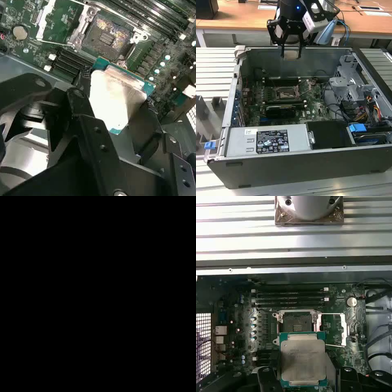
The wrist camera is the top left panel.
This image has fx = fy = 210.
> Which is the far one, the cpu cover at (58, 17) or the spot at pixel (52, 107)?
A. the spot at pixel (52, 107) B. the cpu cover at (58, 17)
B
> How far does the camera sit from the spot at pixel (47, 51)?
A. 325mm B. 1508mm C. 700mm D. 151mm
A
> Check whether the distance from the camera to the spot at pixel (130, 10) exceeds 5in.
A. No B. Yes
B
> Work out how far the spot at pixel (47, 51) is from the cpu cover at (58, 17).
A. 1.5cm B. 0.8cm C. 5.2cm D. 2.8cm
C
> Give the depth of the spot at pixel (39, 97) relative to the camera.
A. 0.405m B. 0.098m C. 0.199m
B
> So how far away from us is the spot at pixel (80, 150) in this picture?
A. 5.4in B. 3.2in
B
